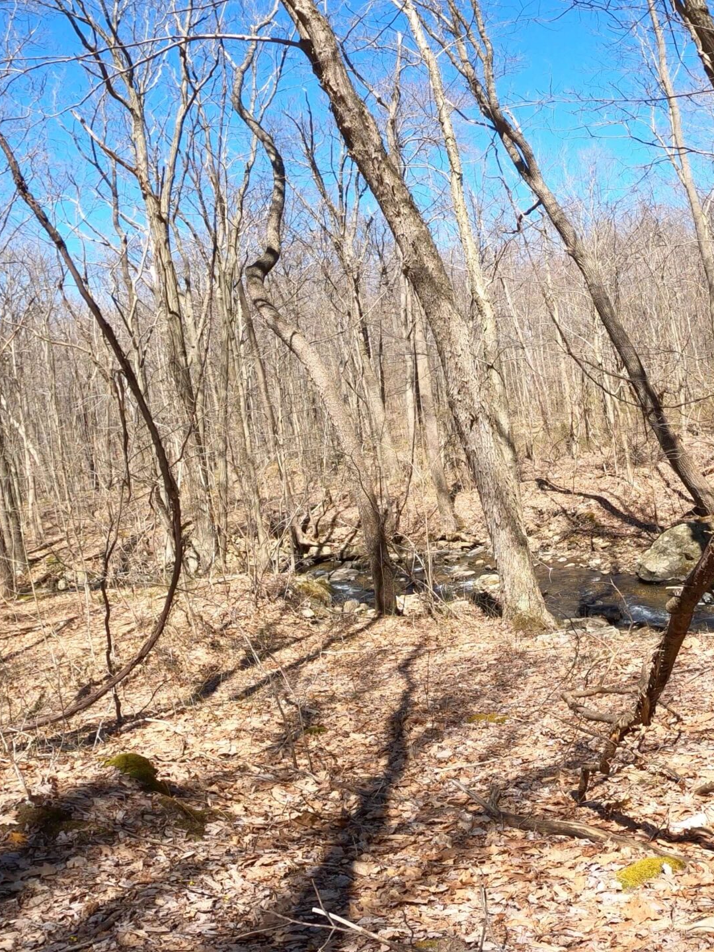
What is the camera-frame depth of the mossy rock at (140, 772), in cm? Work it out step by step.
Edges: (113, 755), (166, 793)
Real size across the line of sight ≈ 33.3 cm
Size in the image = sqrt((166 - 113)^2 + (793 - 755)^2) = 65 px
Focal length ≈ 920 px
Depth = focal length * real size / size in the image = 920 * 33.3 / 65 = 471.3 cm
